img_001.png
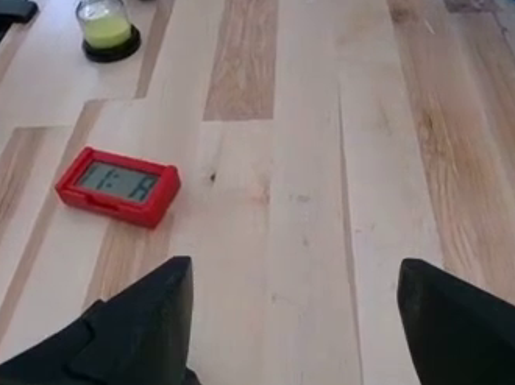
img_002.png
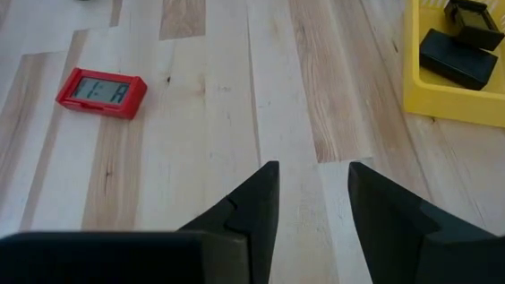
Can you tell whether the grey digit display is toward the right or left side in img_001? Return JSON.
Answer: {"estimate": "left"}
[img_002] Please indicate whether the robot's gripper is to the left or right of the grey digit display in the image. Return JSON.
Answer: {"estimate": "right"}
